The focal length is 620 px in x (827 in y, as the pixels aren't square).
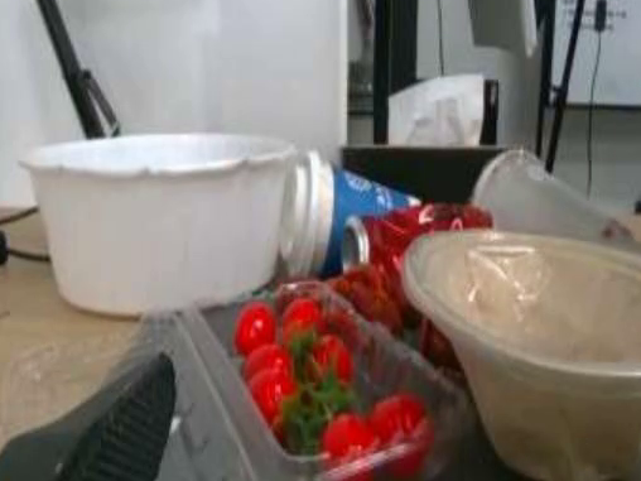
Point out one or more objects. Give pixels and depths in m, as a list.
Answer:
- blue paper cup [361, 203]: 0.522 m

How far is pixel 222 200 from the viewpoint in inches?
18.41

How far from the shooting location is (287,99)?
0.780 metres

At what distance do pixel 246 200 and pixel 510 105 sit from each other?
7.833 ft

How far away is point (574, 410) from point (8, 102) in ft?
2.644

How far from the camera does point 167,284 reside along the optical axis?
0.471 metres

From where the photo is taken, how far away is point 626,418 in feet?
0.751

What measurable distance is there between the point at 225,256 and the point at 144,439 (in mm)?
380

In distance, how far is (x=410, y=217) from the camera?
0.527 m

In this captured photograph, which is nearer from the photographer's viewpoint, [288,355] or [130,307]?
[288,355]

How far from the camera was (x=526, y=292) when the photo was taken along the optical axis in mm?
369

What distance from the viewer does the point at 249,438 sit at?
0.843 feet

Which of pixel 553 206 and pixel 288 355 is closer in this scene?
pixel 288 355

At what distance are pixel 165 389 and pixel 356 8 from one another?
2.533 meters

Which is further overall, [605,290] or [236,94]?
[236,94]

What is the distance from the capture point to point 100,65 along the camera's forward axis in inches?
32.35

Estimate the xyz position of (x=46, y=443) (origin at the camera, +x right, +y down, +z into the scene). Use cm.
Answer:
(-3.9, 2.2, 9.0)

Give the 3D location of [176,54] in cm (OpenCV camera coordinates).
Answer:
(-18.0, -17.5, 81.6)
